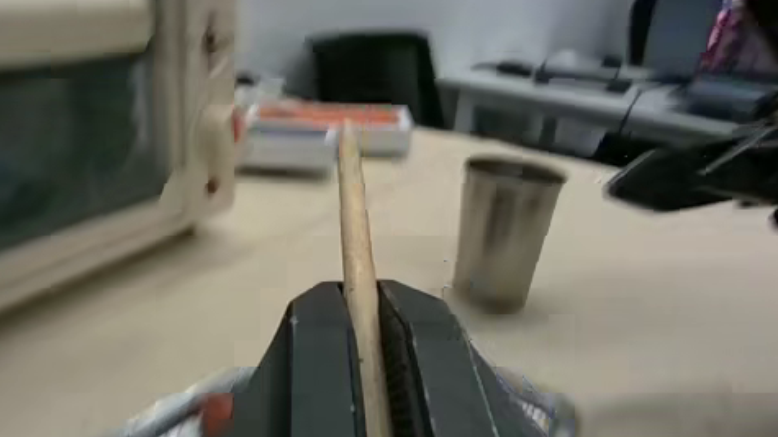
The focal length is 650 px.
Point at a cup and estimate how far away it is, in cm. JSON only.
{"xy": [511, 195], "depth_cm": 37.7}
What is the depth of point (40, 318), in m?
0.365
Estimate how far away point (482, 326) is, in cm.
39.3
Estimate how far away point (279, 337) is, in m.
0.082
